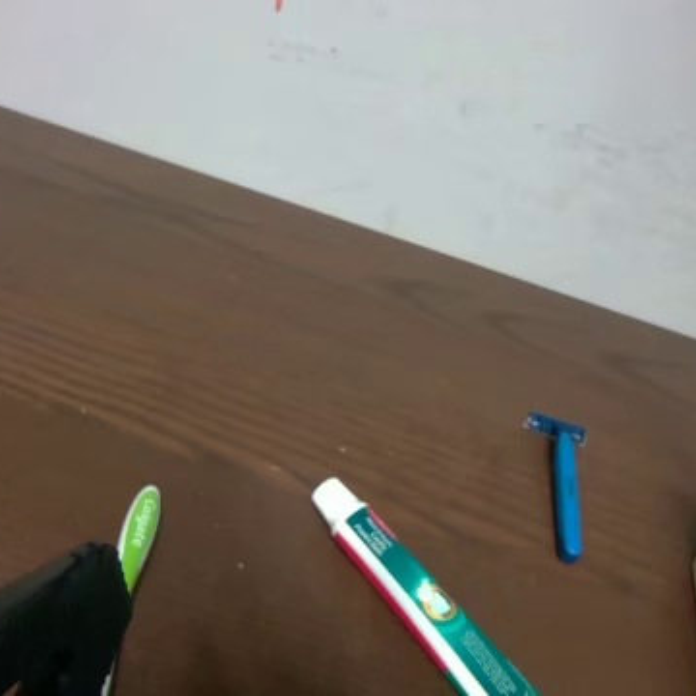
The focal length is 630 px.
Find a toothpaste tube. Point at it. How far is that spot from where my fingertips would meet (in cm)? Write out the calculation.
Where the fingertips would meet: at (403, 572), depth: about 9.5 cm
Toothpaste tube: at (463, 650), depth: about 25.4 cm
Forward = object depth - fingertip depth = 25.4 - 9.5 = 15.9 cm
Right of the fingertips: about 2.3 cm
Down from the fingertips: about 8.8 cm
Distance = sqrt(forward^2 + right^2 + down^2) = sqrt(15.9^2 + 2.3^2 + 8.8^2) = 18.3 cm
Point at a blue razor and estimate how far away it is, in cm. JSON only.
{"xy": [569, 434], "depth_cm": 40.2}
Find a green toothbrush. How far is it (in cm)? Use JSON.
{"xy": [140, 528], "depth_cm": 26.1}
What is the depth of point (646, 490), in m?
0.402
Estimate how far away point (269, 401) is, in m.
0.367
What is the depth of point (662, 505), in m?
0.394
